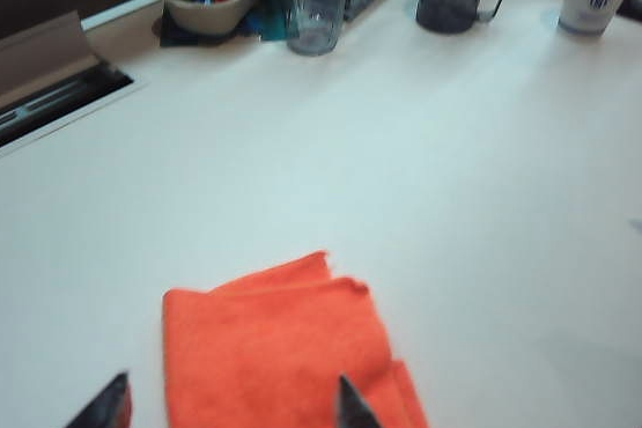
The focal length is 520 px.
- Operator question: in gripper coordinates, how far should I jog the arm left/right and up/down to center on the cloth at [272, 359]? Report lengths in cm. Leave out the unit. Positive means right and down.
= 0.1, 19.2
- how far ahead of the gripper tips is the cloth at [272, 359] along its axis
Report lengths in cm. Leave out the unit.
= 18.7
